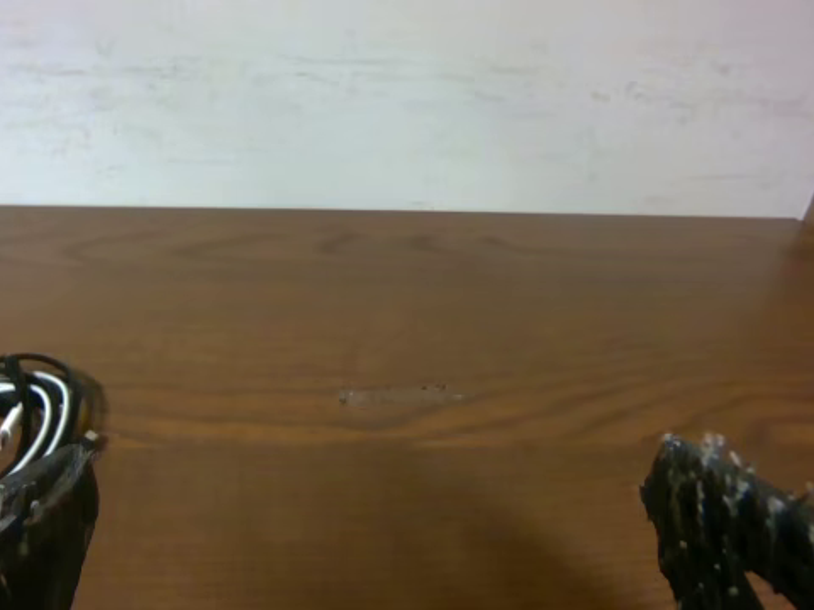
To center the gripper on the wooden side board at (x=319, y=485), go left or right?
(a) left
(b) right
a
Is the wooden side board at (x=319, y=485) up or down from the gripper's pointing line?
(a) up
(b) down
b
